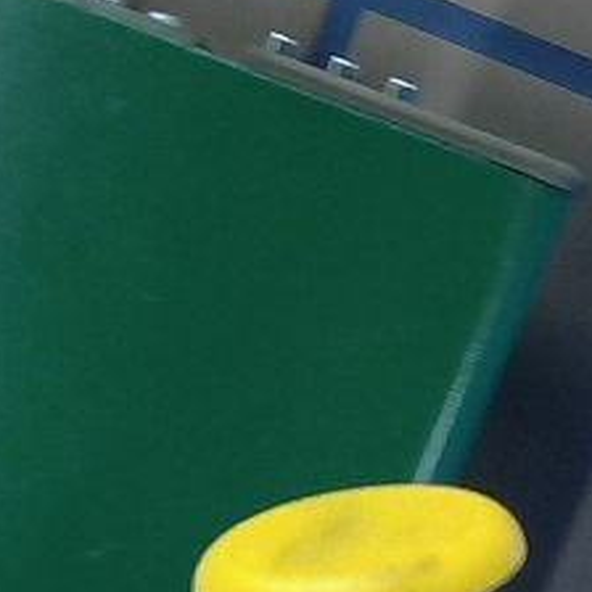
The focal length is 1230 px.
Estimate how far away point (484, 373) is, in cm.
28.3
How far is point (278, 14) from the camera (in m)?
0.340
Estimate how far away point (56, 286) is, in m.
0.279
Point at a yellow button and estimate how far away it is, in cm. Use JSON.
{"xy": [355, 572], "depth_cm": 14.8}
